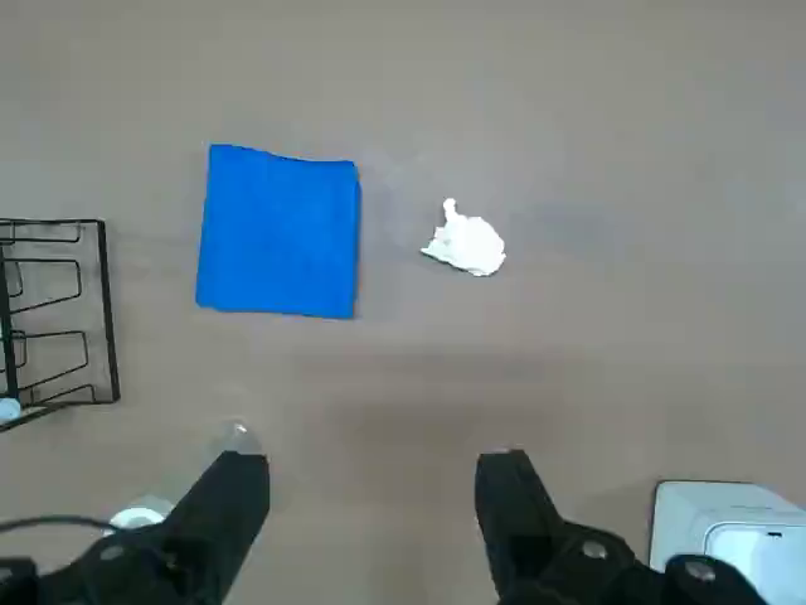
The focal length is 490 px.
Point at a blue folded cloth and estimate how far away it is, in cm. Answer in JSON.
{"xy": [280, 228], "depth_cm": 56.3}
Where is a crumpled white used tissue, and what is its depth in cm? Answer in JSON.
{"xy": [466, 245], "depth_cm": 57.2}
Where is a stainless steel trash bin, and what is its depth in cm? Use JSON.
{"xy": [728, 523], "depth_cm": 50.4}
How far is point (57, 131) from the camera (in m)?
0.58
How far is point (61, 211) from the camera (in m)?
0.59
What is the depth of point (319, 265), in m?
0.57
